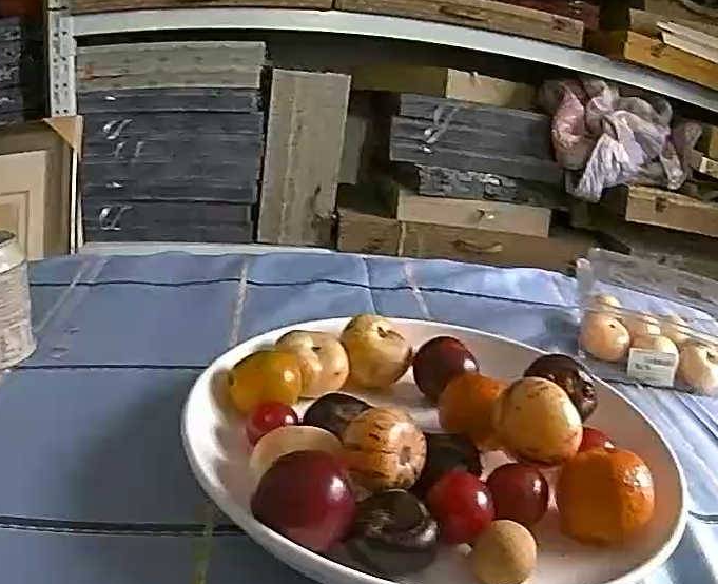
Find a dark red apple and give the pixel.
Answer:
(305, 500)

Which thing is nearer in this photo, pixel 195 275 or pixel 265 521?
pixel 265 521

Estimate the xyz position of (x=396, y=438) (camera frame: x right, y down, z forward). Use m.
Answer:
(0.016, 0.061, 0.270)

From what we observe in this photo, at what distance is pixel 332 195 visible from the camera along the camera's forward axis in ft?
4.689

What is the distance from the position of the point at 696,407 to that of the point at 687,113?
4.082 feet

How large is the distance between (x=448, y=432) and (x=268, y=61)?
4.008ft

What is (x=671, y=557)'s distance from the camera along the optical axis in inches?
11.24

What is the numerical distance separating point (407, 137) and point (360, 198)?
0.189 metres

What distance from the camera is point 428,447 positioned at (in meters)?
0.300

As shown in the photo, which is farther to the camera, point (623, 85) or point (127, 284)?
point (623, 85)

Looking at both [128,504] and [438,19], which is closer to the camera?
[128,504]

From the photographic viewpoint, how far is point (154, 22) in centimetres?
121.8

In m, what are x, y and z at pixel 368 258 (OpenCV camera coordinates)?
(0.010, -0.034, 0.661)

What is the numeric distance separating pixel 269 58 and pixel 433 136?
392mm

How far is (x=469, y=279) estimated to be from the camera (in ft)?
2.109

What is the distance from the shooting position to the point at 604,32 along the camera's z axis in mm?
1340

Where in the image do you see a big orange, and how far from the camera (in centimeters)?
(604, 493), 26.3 centimeters

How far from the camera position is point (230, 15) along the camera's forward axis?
4.039 feet

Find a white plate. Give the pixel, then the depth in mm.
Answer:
[216, 436], 300 mm

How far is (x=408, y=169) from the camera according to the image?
4.619 feet
